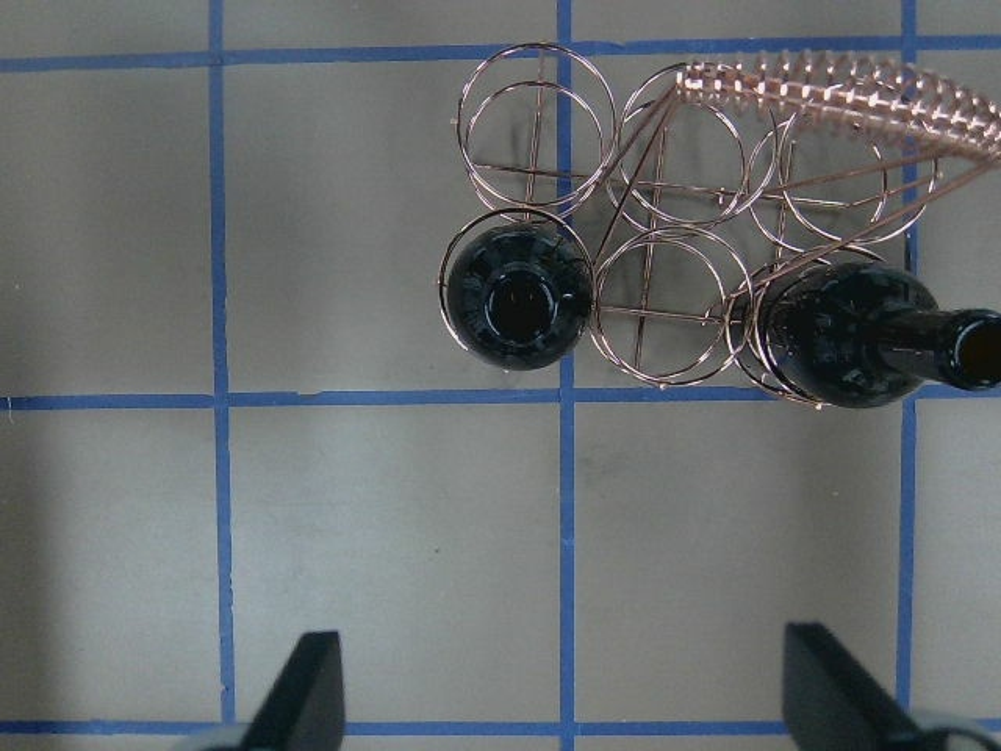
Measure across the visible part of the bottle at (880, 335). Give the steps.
Physical size ≈ 6.5 cm
Edge pixels: (875, 264), (885, 402)
Size in pixels = √((885 - 875)² + (402 - 264)²) = 138 px
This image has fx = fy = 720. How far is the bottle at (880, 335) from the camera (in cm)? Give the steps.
Distance from the camera = focal length · physical size / size in pixels = 720 · 6.5 / 138 = 33.9 cm
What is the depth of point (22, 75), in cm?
50.4
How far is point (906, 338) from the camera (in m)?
0.28
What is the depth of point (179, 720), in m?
0.52
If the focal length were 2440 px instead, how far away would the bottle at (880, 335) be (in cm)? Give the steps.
Distance from the camera = focal length · physical size / size in pixels = 2440 · 6.5 / 138 = 114.9 cm
